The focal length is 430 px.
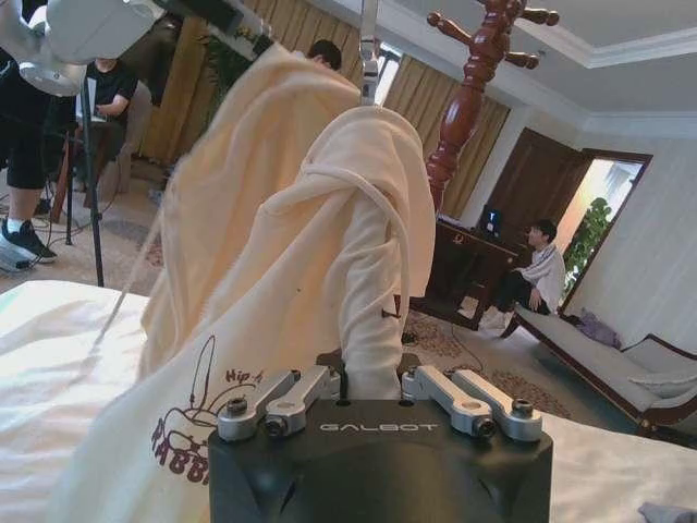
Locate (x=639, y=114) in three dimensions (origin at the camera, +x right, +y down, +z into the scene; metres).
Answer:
(3.067, -1.536, 4.360)

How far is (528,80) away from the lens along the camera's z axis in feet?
14.982

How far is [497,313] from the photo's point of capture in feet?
13.869

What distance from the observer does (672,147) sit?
390.9cm

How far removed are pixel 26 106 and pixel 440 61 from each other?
3.940 metres

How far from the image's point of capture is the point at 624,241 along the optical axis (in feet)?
13.327

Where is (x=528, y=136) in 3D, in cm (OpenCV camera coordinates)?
(203.3, -139.0, 464.5)

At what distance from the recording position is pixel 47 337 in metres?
0.629

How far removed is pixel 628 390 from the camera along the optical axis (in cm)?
276.6

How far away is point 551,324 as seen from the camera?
3596 millimetres

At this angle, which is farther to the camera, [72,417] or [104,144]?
[104,144]

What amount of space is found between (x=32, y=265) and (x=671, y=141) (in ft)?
16.627

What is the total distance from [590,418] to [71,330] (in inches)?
128.66

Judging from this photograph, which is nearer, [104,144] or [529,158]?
[104,144]

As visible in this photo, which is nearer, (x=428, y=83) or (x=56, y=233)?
(x=56, y=233)

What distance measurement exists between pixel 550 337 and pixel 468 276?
0.804m

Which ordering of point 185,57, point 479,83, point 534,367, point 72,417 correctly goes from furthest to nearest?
point 185,57 → point 534,367 → point 479,83 → point 72,417

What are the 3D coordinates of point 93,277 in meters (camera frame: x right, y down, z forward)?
(-1.242, 0.069, 2.100)

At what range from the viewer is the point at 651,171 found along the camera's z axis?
4035 millimetres

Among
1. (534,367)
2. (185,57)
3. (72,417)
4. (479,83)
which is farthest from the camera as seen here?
(185,57)

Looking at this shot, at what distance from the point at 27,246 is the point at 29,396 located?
1.825 metres

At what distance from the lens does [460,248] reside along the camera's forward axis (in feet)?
11.733

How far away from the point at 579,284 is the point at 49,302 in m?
4.691
